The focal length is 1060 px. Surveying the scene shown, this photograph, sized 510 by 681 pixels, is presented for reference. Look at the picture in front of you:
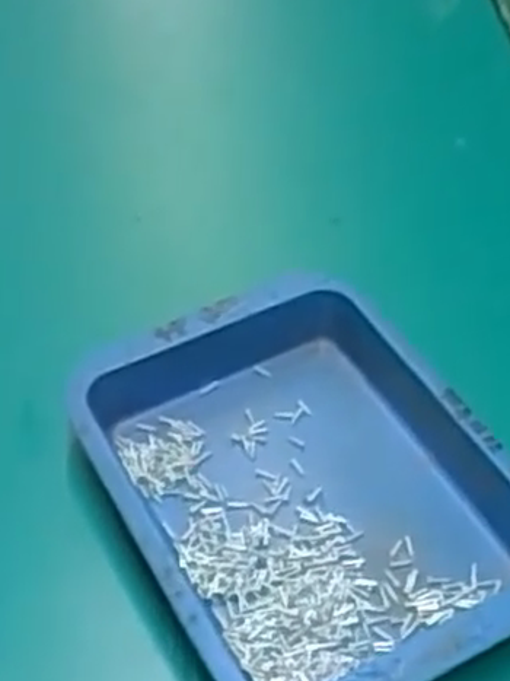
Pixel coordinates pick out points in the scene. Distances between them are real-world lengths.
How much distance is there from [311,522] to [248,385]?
0.211 ft

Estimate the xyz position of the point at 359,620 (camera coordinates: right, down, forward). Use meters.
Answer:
(0.032, 0.087, 0.324)

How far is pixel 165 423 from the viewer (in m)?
0.377

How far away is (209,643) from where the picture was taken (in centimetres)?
30.0

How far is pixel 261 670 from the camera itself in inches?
12.28

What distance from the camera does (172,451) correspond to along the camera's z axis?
1.213 ft

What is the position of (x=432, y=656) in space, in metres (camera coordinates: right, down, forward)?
(0.050, 0.090, 0.297)

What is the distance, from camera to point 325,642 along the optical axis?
0.319 m

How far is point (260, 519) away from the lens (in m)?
0.350

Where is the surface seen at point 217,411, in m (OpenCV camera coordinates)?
(-0.013, 0.026, 0.383)

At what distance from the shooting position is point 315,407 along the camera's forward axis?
1.256ft

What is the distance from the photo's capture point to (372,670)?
295 millimetres

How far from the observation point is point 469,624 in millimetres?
301

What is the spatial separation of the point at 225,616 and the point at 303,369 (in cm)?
10.4

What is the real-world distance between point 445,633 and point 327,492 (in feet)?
0.235
